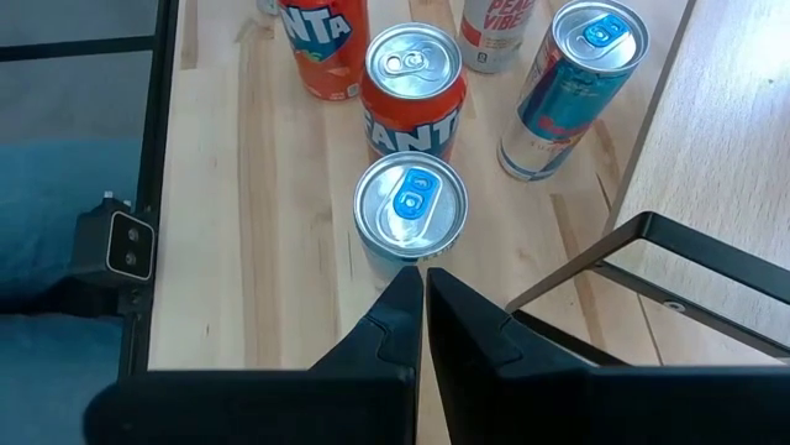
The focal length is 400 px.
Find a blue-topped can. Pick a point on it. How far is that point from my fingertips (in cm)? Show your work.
Where the fingertips would meet: at (432, 287), depth: about 10.9 cm
Blue-topped can: at (594, 47), depth: about 21.3 cm
Ahead = object depth - fingertip depth = 21.3 - 10.9 = 10.4 cm
Right of the fingertips: about 9.7 cm
Down from the fingertips: about -11.0 cm
Distance = sqrt(ahead^2 + right^2 + down^2) = sqrt(10.4^2 + 9.7^2 + (-11.0)^2) = 18.0 cm
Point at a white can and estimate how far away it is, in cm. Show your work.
Pixel: (495, 19)
Edge pixels: (461, 26), (522, 39)
Size in pixels = sqrt((522 - 461)^2 + (39 - 26)^2) = 62 px
True size: about 5.3 cm
Distance from the camera = focal length * true size / size in pixels = 400 * 5.3 / 62 = 34.2 cm
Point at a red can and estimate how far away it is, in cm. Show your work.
Pixel: (412, 79)
Edge pixels: (362, 93), (465, 91)
Size in pixels = sqrt((465 - 362)^2 + (93 - 91)^2) = 103 px
True size: about 5.9 cm
Distance from the camera = focal length * true size / size in pixels = 400 * 5.9 / 103 = 22.9 cm
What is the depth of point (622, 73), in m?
0.210
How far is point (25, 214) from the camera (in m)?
0.347
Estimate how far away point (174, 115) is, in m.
0.359
